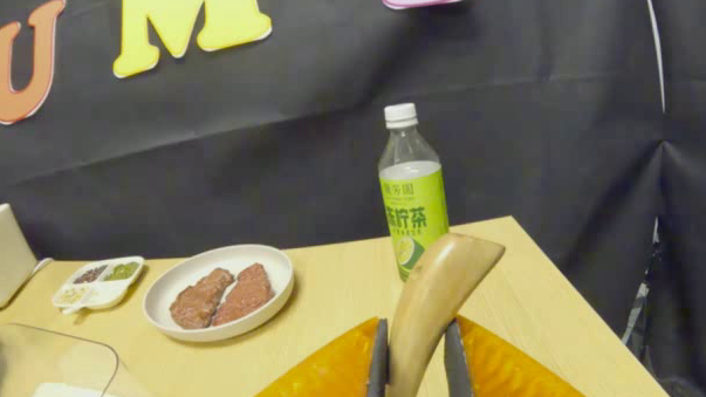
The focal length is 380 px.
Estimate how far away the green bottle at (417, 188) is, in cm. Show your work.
True size ≈ 5.9 cm
Edges: (382, 194), (442, 185)
Size in pixels = sqrt((442 - 382)^2 + (194 - 185)^2) = 61 px
Depth = focal length * true size / size in pixels = 380 * 5.9 / 61 = 36.8 cm
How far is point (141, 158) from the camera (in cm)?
61.5
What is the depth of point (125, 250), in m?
0.633
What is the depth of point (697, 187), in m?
0.587
